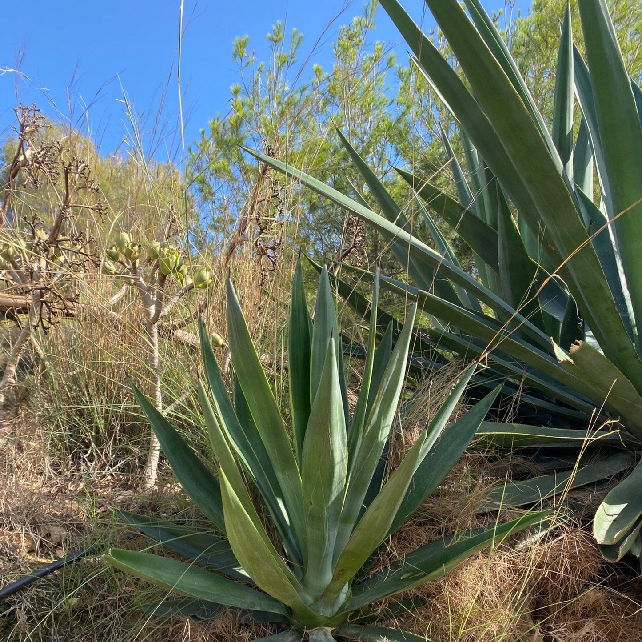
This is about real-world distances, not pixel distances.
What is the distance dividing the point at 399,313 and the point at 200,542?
80.2 inches

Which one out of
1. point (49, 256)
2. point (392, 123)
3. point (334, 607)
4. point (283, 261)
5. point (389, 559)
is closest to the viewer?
point (334, 607)

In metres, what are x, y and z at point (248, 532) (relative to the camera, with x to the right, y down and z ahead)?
(-0.12, 0.34, 0.78)

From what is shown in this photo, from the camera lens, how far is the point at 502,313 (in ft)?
4.98

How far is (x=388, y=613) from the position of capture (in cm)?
104

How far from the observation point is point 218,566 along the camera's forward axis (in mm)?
1086

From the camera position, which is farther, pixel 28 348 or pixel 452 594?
pixel 28 348

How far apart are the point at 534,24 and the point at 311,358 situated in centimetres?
489

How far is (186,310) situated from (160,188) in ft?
1.64

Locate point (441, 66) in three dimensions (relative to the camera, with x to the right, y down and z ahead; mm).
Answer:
(294, -619, 1169)

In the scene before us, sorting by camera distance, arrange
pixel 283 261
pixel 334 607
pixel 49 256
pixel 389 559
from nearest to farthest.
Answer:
pixel 334 607
pixel 389 559
pixel 283 261
pixel 49 256

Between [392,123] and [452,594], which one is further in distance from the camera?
[392,123]

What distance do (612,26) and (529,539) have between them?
1228 millimetres

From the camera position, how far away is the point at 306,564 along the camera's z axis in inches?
39.2

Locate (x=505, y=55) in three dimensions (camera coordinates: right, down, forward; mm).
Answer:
(585, -843, 1525)

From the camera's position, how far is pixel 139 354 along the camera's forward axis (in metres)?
1.88

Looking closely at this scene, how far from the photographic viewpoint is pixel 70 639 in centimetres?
111

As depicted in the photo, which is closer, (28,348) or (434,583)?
(434,583)

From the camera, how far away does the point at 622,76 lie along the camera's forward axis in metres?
1.11

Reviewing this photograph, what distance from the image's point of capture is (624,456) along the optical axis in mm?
1309

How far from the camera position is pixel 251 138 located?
7.32 feet

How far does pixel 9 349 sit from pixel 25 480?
41.2 inches

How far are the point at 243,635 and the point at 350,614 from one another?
0.23 metres
